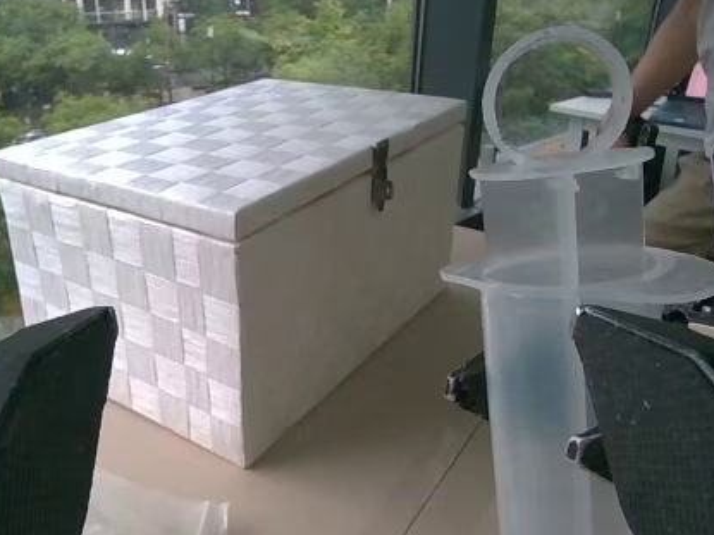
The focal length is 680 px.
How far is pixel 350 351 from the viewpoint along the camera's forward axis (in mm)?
493

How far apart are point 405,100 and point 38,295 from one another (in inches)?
12.52

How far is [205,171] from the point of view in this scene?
0.40 meters

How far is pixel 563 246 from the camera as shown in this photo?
0.14 m

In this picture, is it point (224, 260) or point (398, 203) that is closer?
point (224, 260)

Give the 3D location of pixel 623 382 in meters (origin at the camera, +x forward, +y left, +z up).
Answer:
(0.093, -0.035, -0.015)

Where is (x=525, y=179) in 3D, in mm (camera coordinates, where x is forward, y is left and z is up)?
(141, -33, 17)

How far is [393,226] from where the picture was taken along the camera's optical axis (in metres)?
0.50

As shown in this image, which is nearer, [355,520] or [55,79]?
[355,520]

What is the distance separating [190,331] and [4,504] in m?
0.34

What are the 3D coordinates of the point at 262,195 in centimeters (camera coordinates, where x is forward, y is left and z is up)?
(36.5, 5.0, 3.9)

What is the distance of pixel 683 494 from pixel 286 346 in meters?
0.35

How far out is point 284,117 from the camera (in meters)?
0.51

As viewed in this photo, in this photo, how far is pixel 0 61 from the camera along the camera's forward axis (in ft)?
2.50

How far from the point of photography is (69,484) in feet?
0.24

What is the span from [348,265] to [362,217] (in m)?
0.03

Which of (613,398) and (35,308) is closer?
(613,398)

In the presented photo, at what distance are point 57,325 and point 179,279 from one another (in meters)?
0.30

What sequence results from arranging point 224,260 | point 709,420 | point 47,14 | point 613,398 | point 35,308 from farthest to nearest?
1. point 47,14
2. point 35,308
3. point 224,260
4. point 613,398
5. point 709,420

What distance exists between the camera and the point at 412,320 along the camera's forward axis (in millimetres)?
573

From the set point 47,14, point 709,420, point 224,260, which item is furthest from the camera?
point 47,14

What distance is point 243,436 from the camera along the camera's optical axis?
1.330 feet

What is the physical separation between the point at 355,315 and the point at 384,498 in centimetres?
13.5
